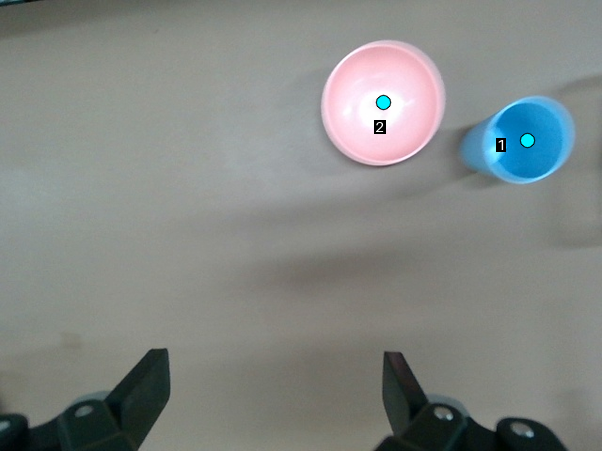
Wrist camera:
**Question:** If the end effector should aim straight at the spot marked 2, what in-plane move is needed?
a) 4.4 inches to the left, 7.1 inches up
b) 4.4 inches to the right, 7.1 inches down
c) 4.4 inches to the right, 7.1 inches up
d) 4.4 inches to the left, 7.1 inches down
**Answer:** c)

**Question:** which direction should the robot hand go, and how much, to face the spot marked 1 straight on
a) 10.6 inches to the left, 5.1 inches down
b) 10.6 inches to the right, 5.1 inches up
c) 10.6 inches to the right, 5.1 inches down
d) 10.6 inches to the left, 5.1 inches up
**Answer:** b)

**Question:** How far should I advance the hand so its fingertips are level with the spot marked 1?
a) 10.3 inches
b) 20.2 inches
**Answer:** a)

